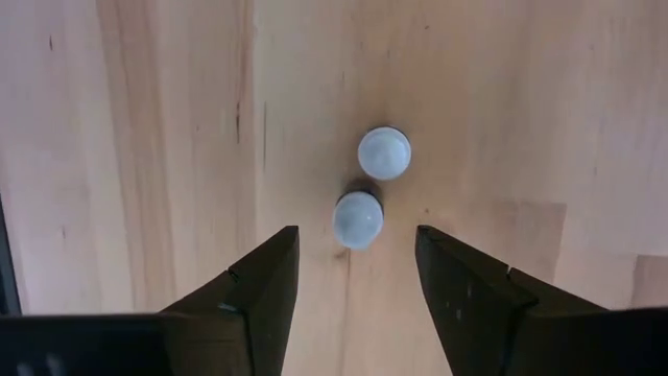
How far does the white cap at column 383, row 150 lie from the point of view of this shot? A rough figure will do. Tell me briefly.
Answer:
11 centimetres.
